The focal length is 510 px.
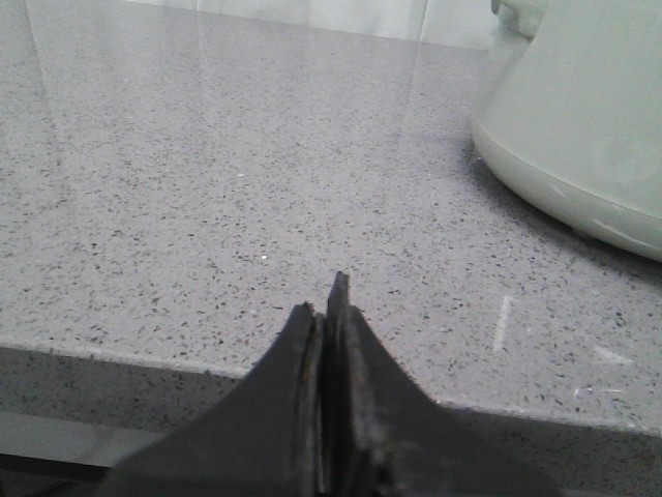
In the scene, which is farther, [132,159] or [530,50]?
[132,159]

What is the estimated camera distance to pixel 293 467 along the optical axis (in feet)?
0.195

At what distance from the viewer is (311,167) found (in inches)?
13.00

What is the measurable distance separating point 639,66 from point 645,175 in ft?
0.160

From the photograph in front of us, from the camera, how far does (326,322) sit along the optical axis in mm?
122

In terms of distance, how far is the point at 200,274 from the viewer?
0.222 metres

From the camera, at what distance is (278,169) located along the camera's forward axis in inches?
12.72

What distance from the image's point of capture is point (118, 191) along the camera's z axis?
277 mm

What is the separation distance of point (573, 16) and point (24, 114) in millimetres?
345

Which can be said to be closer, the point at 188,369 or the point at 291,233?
the point at 188,369

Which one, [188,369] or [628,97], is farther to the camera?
[628,97]

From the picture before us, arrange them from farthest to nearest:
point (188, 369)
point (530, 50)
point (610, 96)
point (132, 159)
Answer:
point (132, 159) > point (530, 50) > point (610, 96) > point (188, 369)

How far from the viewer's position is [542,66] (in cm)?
26.4

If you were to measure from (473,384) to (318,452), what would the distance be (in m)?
0.102

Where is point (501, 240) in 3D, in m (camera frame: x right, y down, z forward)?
(0.092, 0.008, 0.276)

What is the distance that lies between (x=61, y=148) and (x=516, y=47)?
0.899 feet

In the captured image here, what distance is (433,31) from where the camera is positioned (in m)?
0.728

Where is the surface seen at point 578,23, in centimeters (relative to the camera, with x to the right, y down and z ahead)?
(11.8, -9.6, 24.4)

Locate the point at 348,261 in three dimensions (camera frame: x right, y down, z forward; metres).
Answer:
(0.008, 0.017, 0.243)

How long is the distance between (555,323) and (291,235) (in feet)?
0.421

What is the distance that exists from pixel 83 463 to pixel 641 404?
20.9 centimetres

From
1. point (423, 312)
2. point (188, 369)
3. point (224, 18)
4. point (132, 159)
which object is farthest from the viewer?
point (224, 18)

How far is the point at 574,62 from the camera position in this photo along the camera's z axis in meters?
0.248
